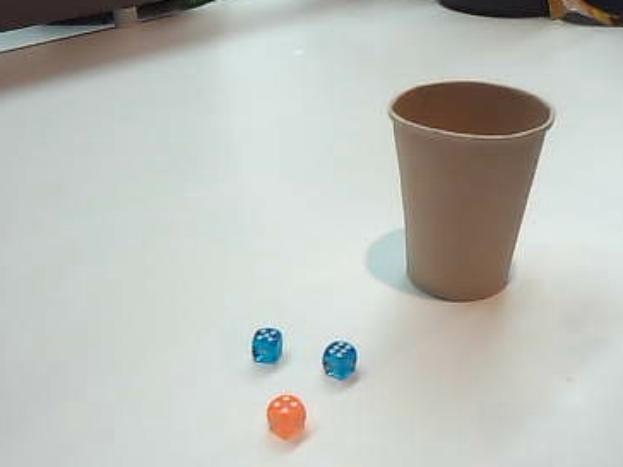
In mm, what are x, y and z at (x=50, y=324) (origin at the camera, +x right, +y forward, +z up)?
(-124, 378, -43)

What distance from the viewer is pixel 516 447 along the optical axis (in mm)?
301

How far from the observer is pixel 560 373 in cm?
33.8

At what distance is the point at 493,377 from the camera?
1.106 ft

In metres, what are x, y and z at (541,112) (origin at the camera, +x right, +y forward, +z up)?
(0.110, 0.368, 0.058)

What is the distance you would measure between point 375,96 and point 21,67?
0.32 meters

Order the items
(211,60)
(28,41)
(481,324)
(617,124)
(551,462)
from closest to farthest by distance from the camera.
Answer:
1. (551,462)
2. (481,324)
3. (617,124)
4. (211,60)
5. (28,41)

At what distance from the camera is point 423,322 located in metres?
0.37

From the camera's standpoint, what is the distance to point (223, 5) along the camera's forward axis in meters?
0.89

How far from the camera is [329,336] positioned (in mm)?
365

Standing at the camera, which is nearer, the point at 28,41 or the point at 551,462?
the point at 551,462

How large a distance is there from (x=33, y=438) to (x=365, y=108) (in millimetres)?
384

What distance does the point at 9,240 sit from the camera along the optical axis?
447 millimetres

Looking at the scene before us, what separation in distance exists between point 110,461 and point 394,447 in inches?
4.31

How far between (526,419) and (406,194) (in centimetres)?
12.0

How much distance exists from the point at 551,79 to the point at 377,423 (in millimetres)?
453

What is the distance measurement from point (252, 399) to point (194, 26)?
0.58 meters

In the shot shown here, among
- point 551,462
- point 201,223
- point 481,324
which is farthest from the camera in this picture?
point 201,223

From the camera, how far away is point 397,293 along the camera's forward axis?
39.4 cm

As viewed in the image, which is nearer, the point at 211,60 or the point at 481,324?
the point at 481,324

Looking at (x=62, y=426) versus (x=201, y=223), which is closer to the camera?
(x=62, y=426)

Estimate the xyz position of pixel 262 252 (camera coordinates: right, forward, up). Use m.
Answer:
(-0.027, 0.431, -0.010)

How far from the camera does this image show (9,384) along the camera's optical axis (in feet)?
1.12
